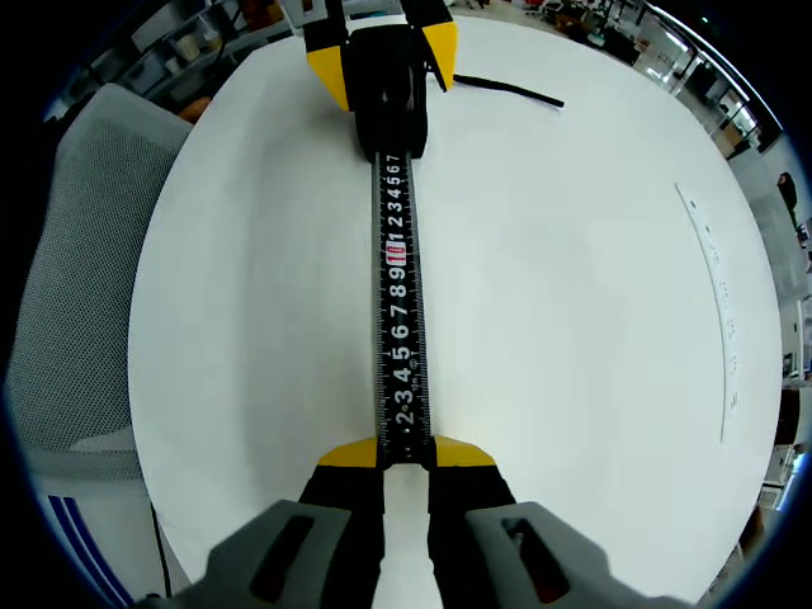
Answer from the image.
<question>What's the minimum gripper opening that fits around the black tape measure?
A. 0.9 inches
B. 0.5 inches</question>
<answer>A</answer>
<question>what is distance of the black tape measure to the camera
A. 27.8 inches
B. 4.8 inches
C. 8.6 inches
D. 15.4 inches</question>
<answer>B</answer>
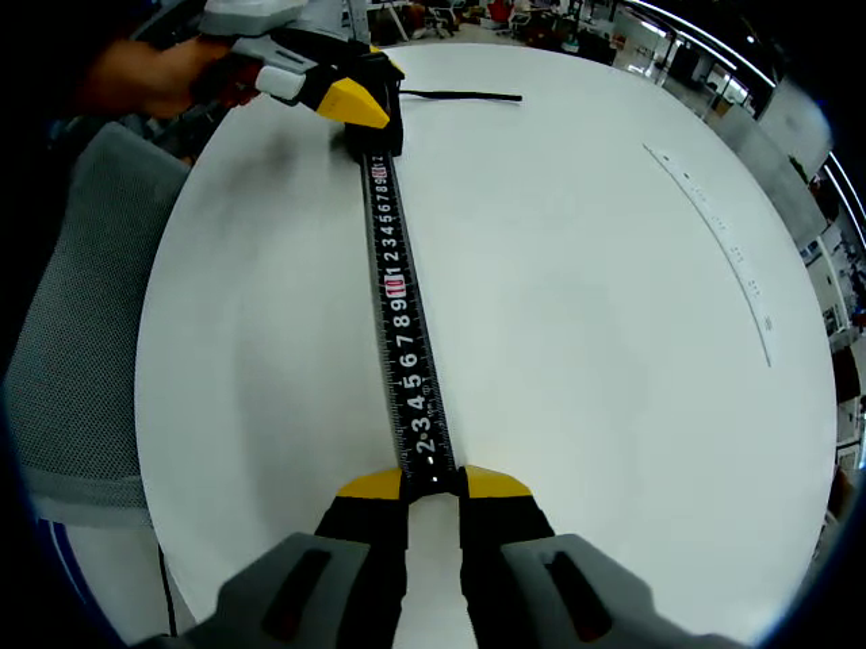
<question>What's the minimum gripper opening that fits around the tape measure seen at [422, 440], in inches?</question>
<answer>0.9 inches.</answer>
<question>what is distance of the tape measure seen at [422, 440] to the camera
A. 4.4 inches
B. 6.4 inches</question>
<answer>A</answer>
